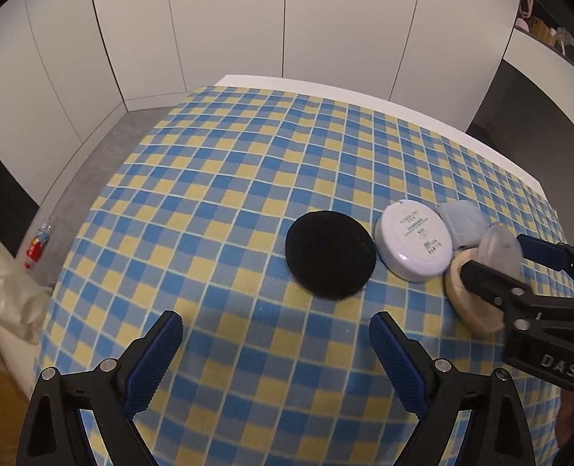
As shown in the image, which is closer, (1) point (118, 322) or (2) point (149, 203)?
(1) point (118, 322)

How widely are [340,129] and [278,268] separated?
0.152 meters

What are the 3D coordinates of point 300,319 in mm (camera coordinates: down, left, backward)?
(46, -8, -124)

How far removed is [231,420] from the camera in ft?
0.304

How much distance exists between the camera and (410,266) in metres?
0.128

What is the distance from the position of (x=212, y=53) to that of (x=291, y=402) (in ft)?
3.781

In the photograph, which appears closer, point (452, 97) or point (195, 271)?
point (195, 271)

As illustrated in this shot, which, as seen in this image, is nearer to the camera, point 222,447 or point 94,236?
point 222,447

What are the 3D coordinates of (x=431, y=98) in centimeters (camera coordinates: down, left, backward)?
(-60.0, -63.9, -81.1)

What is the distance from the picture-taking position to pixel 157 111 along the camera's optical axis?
102.7cm

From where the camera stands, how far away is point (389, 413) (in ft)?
0.317

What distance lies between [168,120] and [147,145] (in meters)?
0.043

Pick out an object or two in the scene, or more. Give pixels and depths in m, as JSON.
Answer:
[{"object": "checked cloth", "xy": [238, 201], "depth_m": 0.161}]

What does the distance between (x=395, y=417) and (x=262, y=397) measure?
76 mm

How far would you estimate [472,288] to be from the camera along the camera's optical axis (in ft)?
0.372

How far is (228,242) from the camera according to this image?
14.5cm

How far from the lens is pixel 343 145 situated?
0.658ft

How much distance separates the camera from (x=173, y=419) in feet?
0.289
